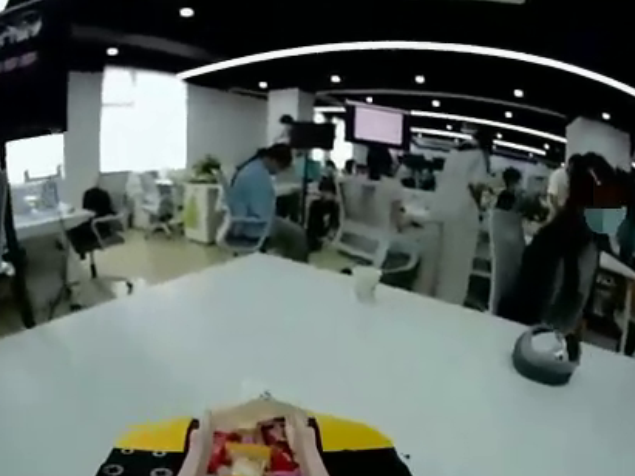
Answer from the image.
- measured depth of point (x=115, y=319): 15.9 in
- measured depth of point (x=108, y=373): 12.0 in
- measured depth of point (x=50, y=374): 11.0 in
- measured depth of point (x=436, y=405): 11.8 in
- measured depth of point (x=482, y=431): 10.3 in
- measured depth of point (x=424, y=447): 9.9 in
